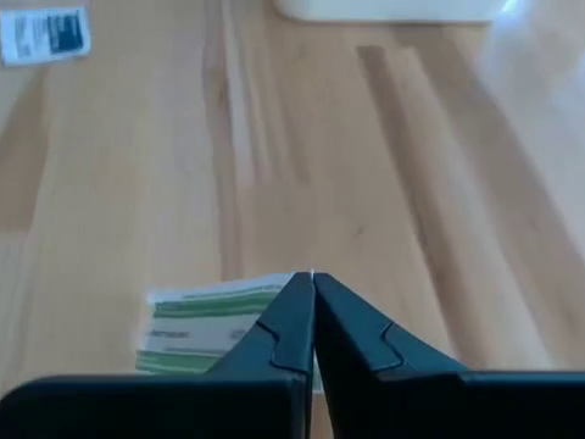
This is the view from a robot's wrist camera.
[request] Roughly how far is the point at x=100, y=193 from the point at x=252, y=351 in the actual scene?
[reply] Around 155 mm
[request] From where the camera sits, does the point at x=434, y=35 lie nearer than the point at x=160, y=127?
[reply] No
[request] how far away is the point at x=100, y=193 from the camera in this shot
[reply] Around 188 mm
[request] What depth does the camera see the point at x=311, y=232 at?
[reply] Around 194 mm
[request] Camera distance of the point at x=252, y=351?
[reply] Around 64 mm
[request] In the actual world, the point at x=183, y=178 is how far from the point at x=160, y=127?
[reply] Around 37 mm
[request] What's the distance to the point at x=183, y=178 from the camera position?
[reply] Around 199 mm
